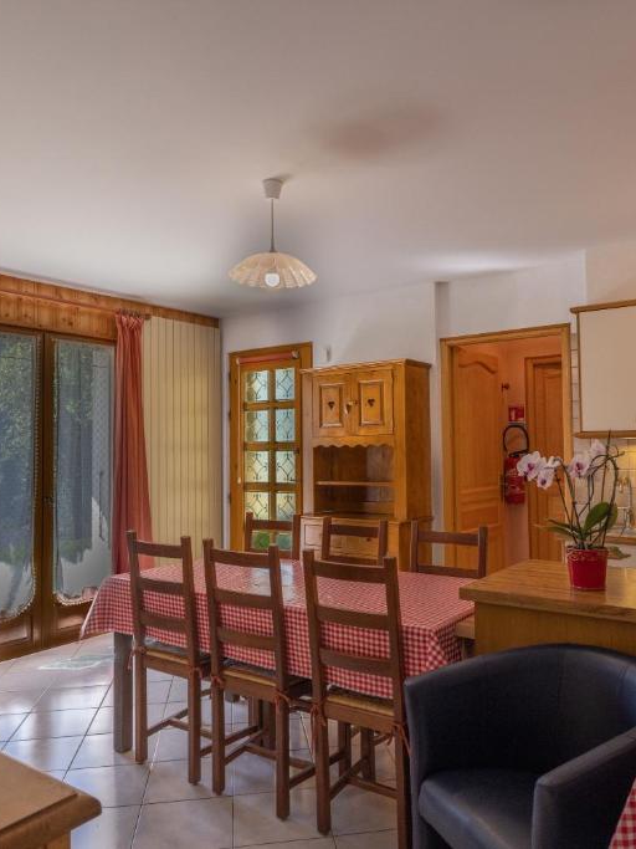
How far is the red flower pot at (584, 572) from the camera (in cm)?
193.5
